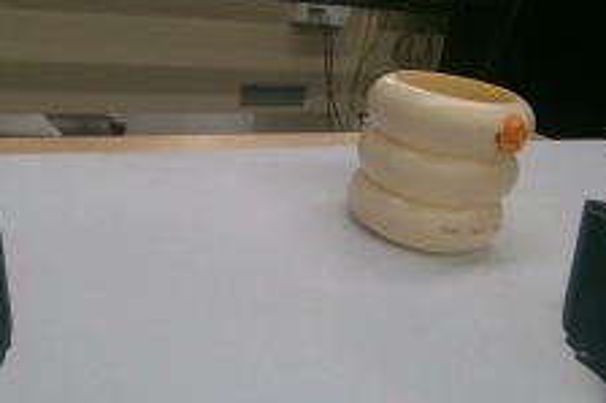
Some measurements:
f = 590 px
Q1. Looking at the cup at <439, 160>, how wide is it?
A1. around 3.8 inches

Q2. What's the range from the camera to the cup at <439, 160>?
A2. around 13.9 inches

